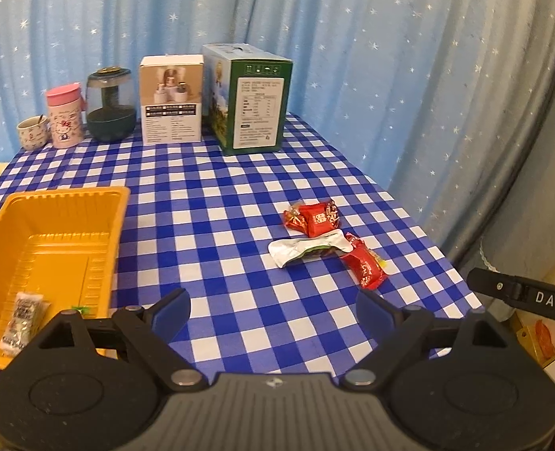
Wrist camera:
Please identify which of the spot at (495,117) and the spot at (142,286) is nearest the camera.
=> The spot at (142,286)
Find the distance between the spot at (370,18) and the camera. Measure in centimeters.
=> 71.0 cm
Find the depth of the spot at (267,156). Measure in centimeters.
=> 62.1 cm
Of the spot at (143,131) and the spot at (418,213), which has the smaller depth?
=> The spot at (143,131)
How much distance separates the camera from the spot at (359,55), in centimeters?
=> 79.6 cm
